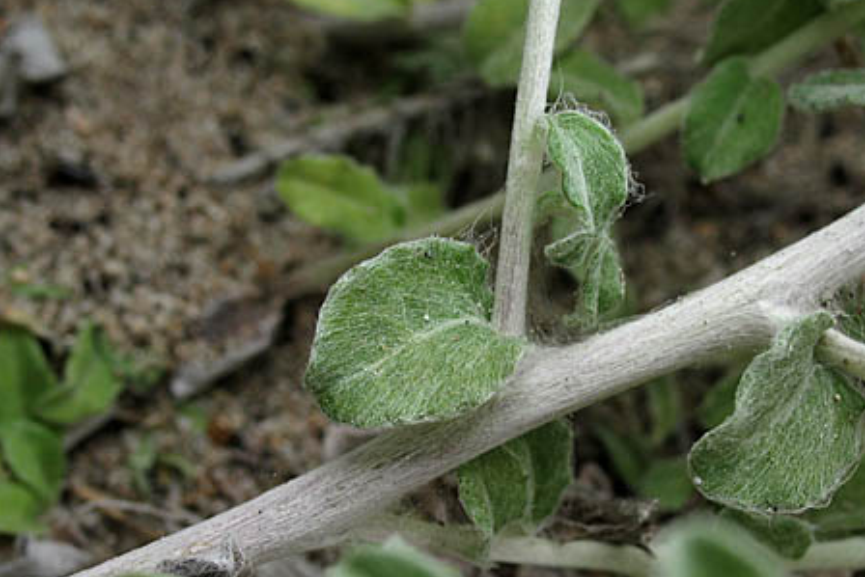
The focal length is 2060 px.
How far from the camera would you say the gray-green foliage at <410, 338> is?
1. 11.3 in
2. 16.8 in
1. 11.3 in
does the spot at pixel <197, 442> sit closer to the lens than the thick hairy stem at <597, 367> does
1. No
2. Yes
1. No
What's the depth of the spot at pixel <14, 157> in this frame?
1. 15.6 in
2. 23.0 in
3. 33.8 in
1. 15.6 in
How far does the spot at pixel <118, 377> lie from the point of view of this shot?
1. 14.7 in
2. 32.2 in
3. 6.7 in
1. 14.7 in
what depth is the spot at pixel <64, 487> at
1. 14.4 in
2. 39.4 in
3. 23.8 in
4. 65.4 in
1. 14.4 in
Any idea how far the thick hairy stem at <597, 367> is from the spot at pixel <197, 442>?
1. 6.1 in
2. 2.6 in
3. 4.0 in
4. 1.7 in
3. 4.0 in
